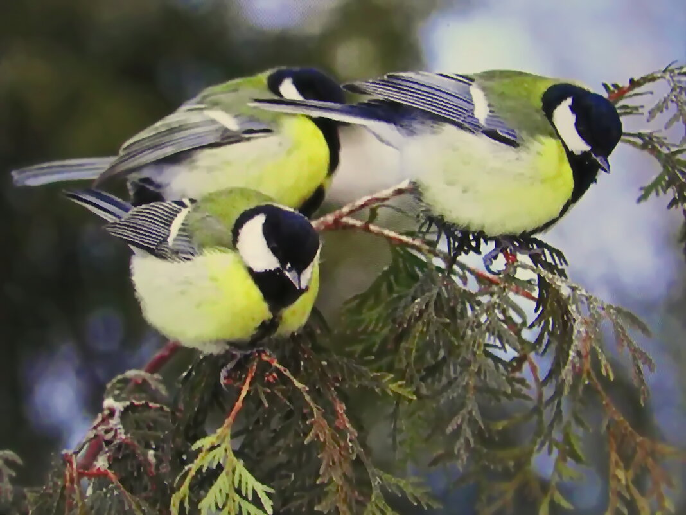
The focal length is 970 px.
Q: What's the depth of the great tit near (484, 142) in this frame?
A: About 33.3 centimeters.
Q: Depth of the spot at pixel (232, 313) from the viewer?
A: About 32.6 centimeters.
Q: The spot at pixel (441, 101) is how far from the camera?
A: About 34.4 centimeters.
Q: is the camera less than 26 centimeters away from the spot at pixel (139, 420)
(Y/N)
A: N.
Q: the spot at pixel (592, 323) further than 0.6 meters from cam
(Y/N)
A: N.
